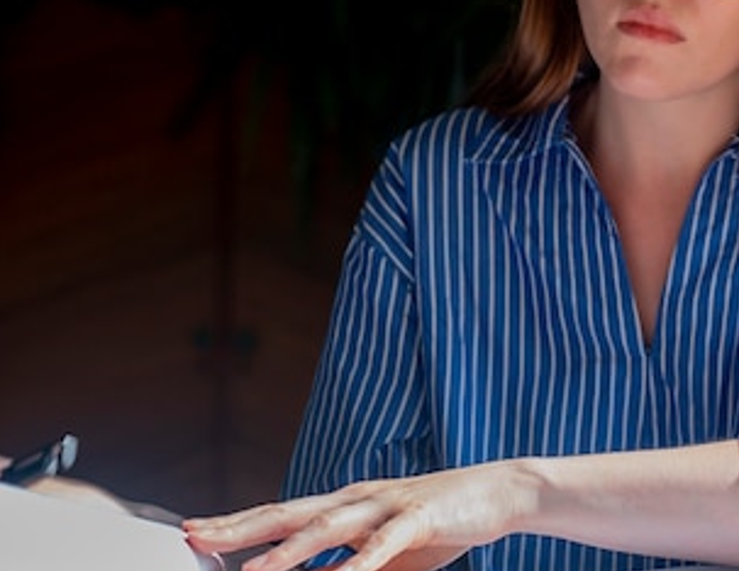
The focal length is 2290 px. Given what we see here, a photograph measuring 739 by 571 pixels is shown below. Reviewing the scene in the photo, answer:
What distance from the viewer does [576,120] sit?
189cm

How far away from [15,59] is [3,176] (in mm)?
235

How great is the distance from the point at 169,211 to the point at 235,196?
0.44ft

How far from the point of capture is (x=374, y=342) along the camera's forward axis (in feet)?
5.91

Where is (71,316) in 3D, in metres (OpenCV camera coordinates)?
(-0.58, 0.06, 4.51)

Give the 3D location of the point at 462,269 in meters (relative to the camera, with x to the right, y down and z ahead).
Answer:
(0.07, -0.01, 1.80)

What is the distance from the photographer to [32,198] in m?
4.54

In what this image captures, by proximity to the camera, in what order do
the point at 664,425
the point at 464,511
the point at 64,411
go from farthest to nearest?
the point at 64,411 → the point at 664,425 → the point at 464,511

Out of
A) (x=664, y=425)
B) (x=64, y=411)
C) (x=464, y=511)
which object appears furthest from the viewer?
(x=64, y=411)

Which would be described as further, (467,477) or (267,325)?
(267,325)

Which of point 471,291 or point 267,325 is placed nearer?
point 471,291

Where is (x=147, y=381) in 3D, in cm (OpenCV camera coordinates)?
(-43, 19, 451)

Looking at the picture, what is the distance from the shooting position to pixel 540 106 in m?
1.87

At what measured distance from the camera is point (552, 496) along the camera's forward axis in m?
1.38

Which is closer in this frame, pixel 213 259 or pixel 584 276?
pixel 584 276

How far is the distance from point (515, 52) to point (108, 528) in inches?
31.7

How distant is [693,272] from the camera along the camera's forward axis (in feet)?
5.66

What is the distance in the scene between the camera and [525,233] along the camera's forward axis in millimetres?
1796

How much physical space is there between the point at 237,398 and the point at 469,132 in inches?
106

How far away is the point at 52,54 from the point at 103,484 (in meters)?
0.86

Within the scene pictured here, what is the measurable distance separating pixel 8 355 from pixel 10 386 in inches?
2.4

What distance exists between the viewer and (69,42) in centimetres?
458

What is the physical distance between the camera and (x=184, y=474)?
4.48 m
